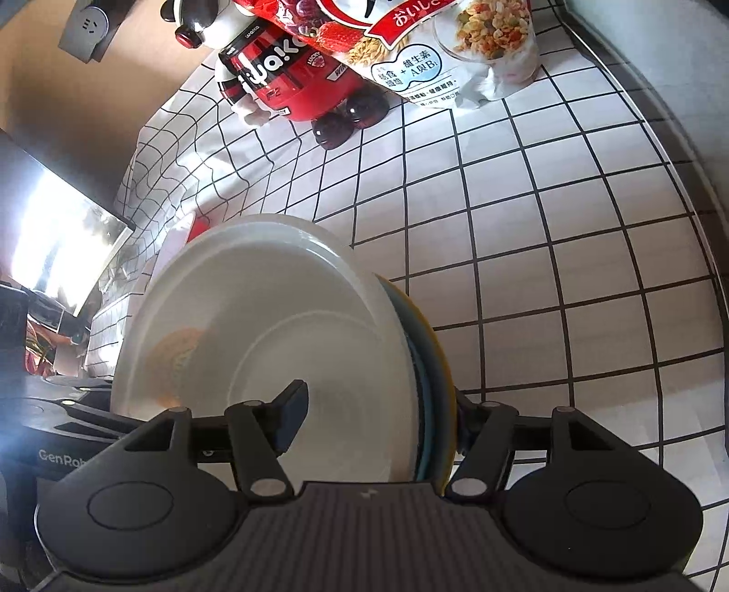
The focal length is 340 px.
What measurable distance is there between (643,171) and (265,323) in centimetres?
23.7

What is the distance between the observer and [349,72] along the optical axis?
0.258 m

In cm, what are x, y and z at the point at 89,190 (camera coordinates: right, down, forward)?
(-45.0, -18.9, 38.8)

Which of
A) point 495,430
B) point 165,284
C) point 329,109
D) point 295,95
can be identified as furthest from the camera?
point 329,109

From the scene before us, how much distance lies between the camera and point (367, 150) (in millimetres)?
302

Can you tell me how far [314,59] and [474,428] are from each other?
292mm

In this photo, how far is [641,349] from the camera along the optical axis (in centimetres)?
12.9

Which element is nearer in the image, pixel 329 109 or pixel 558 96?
pixel 558 96

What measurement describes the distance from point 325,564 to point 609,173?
23.3 centimetres

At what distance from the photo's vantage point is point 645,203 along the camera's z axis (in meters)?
0.144

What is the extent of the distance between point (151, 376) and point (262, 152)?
0.349m

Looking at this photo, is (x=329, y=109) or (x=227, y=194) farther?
(x=227, y=194)

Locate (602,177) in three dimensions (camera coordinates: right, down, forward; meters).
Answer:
(0.145, -0.080, 0.164)

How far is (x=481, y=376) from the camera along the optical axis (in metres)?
0.177

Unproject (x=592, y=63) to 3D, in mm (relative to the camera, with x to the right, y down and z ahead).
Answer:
(187, -203, 181)

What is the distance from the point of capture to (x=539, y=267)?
0.578 ft

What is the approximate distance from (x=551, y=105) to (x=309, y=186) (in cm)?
24.5

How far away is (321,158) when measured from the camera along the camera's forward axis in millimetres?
342

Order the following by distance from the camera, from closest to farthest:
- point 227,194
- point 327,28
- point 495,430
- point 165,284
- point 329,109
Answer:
1. point 495,430
2. point 165,284
3. point 327,28
4. point 329,109
5. point 227,194

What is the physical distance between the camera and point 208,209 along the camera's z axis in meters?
0.458

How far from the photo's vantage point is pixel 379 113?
30.1 centimetres

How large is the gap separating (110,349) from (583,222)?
76.3cm

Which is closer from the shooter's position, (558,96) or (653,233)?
(653,233)
